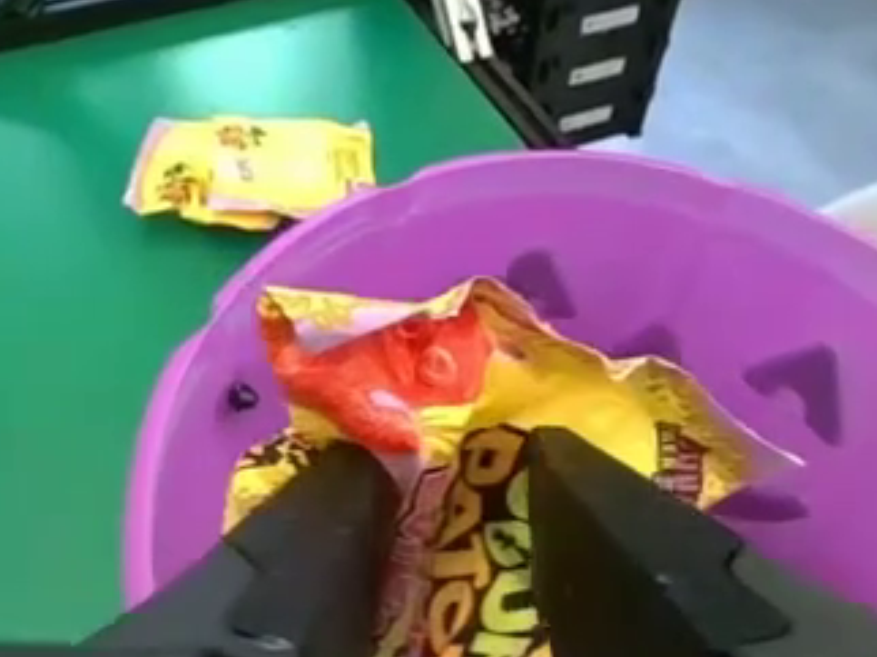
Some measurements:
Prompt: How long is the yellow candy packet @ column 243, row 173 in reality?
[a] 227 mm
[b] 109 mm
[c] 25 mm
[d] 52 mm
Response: b

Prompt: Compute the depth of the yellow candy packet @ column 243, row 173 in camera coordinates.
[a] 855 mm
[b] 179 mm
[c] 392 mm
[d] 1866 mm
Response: c

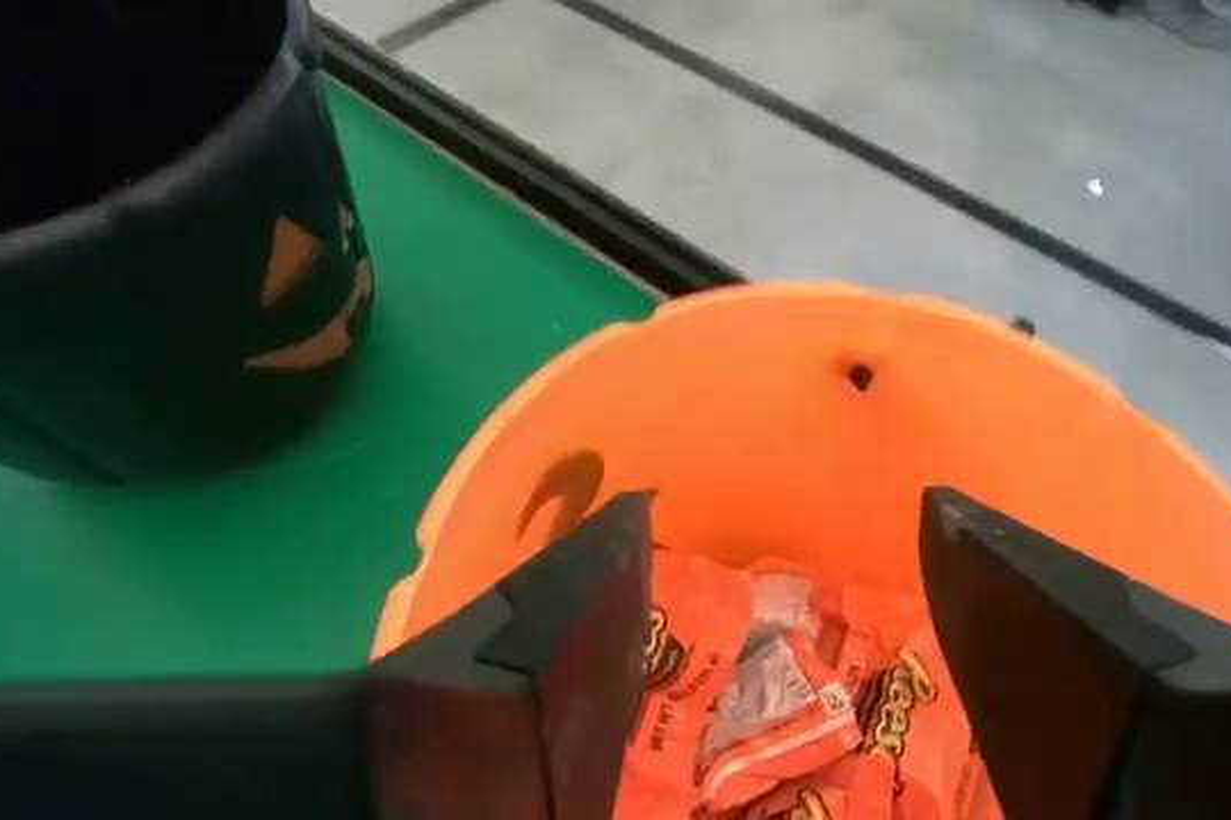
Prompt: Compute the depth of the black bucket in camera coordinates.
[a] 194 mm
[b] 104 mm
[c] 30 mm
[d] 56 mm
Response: a

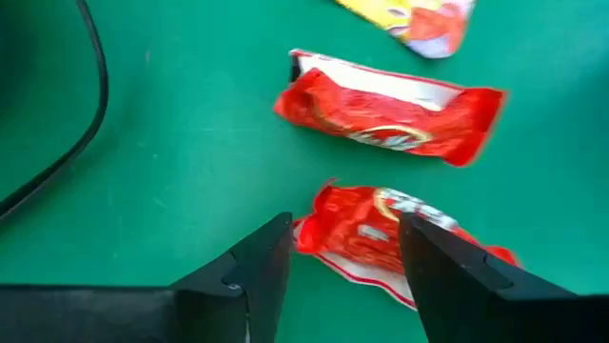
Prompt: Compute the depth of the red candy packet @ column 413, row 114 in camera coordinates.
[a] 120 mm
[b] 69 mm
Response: a

